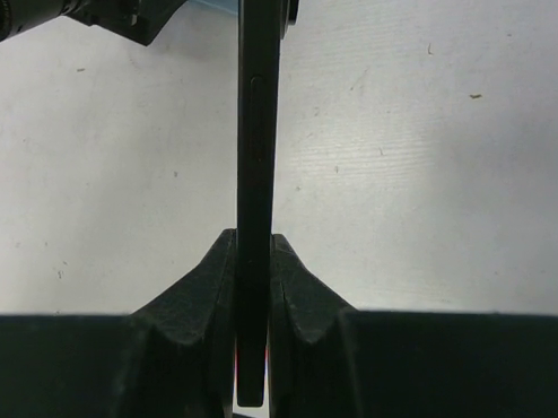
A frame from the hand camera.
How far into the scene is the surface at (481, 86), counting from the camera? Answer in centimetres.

32.4 centimetres

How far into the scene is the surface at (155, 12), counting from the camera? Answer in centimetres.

37.9 centimetres

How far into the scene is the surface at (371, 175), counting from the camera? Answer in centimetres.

35.8 centimetres

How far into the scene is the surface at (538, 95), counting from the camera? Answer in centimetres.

31.0 centimetres

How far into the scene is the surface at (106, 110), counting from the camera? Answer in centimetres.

47.5 centimetres

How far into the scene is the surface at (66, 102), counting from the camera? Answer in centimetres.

50.0 centimetres

